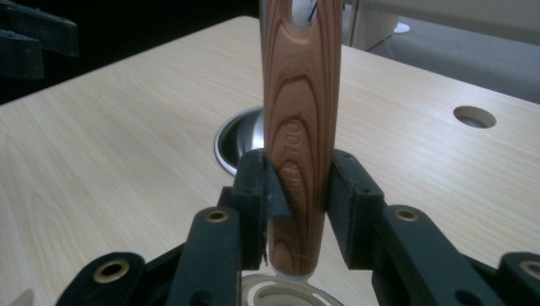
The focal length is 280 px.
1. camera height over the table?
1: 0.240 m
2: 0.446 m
1: 0.240 m
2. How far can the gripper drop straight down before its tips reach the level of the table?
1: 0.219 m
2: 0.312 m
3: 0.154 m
3: 0.154 m
